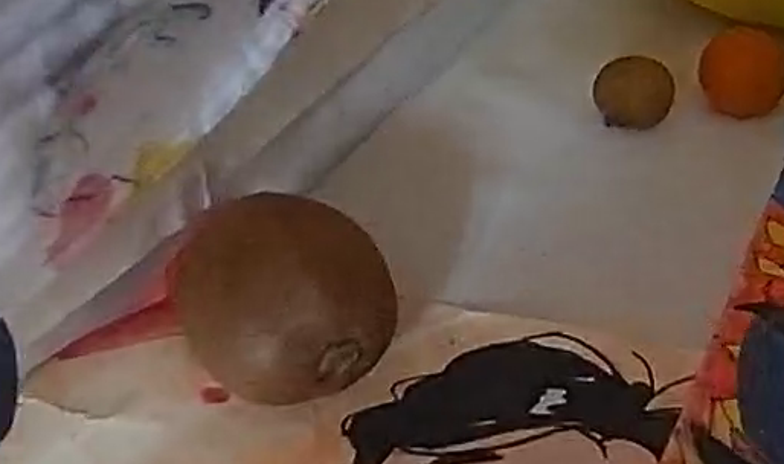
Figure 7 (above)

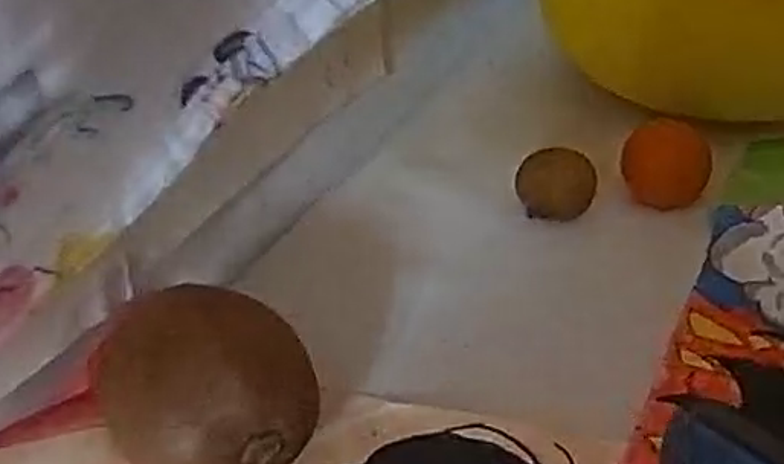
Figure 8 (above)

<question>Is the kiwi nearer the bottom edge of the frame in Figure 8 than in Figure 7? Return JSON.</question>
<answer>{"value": "yes"}</answer>
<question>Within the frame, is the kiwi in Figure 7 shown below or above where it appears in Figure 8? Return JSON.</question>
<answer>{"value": "above"}</answer>
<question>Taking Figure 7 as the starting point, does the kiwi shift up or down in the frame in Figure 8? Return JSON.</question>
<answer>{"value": "down"}</answer>
